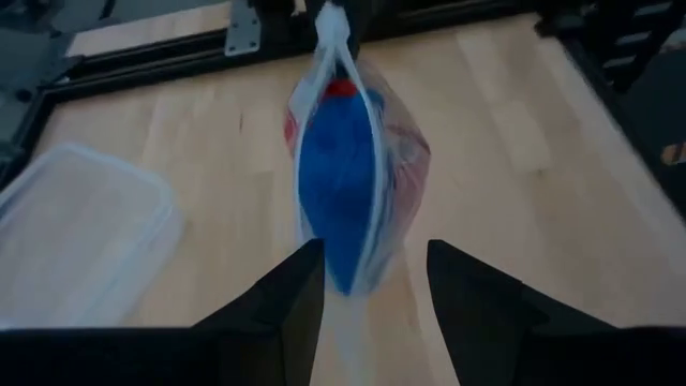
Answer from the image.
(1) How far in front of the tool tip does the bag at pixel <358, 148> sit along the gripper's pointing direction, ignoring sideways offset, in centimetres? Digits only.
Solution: 4.0
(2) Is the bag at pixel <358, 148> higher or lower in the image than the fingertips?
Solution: higher
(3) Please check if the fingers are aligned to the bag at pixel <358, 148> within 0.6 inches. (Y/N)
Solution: N
